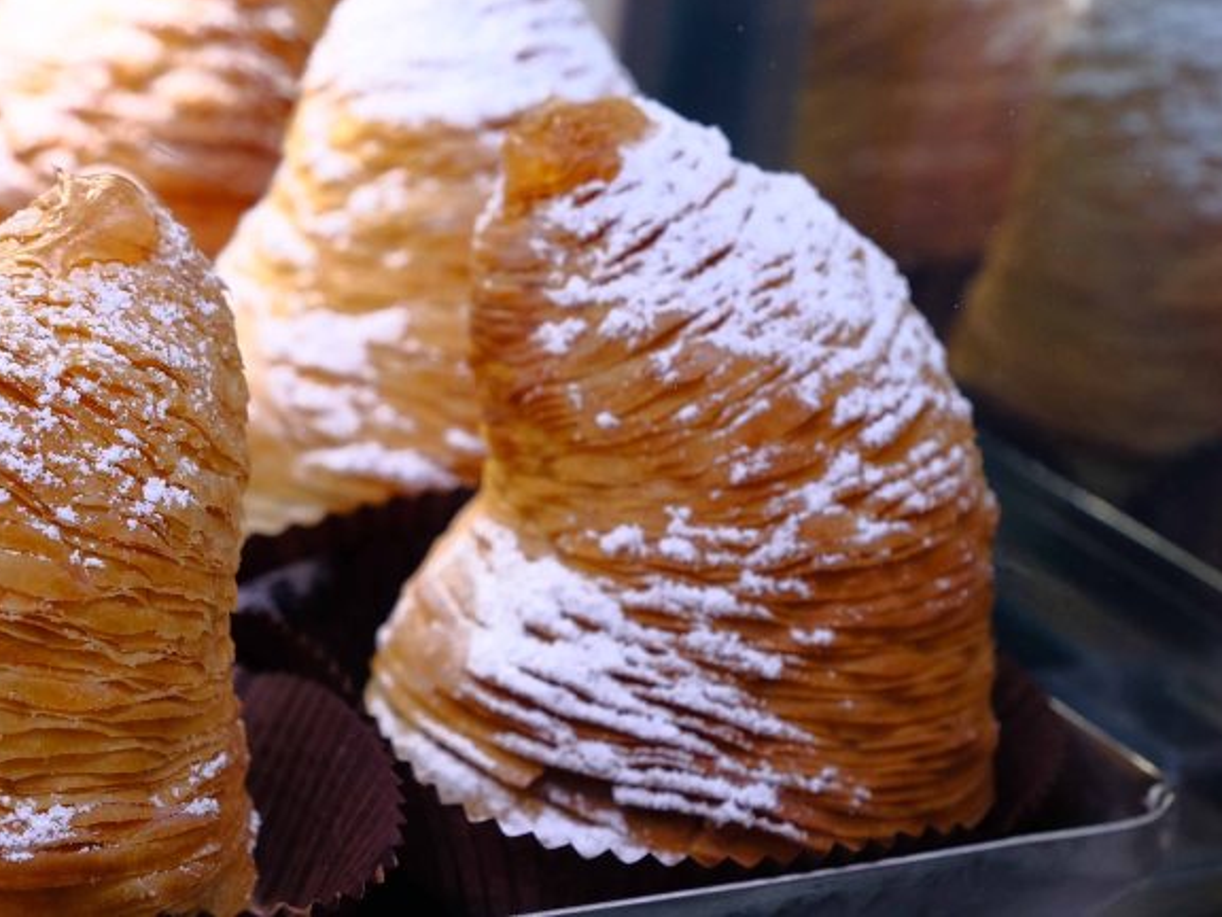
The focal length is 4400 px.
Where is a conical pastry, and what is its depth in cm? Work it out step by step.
Position in the image: (694, 521)
Edges: (650, 107), (741, 856)
Size in the image = √((741 − 650)² + (856 − 107)²) = 755 px
Actual size ≈ 10.4 cm
Distance from the camera = focal length × actual size / size in the image = 4400 × 10.4 / 755 = 60.6 cm
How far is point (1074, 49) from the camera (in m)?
0.724
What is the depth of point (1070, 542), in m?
0.721
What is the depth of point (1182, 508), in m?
0.719
